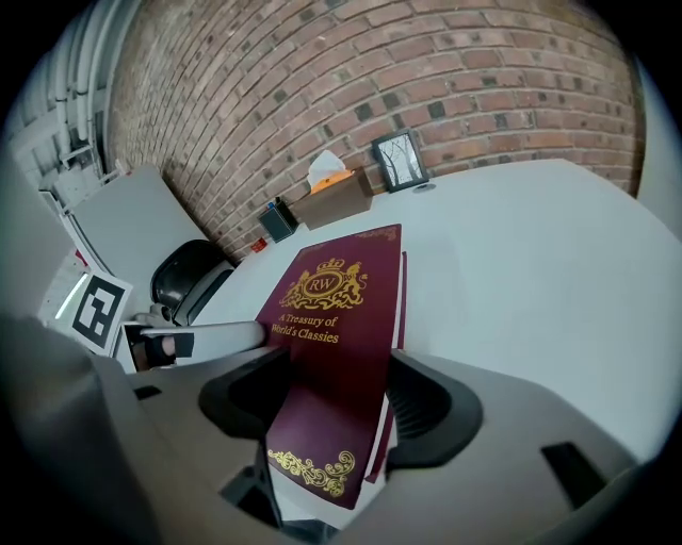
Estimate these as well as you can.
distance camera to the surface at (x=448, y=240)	20 cm.
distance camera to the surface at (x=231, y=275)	59 cm.
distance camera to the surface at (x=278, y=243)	56 cm.
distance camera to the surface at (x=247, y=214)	65 cm.
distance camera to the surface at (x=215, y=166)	50 cm.
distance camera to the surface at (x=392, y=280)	12 cm.
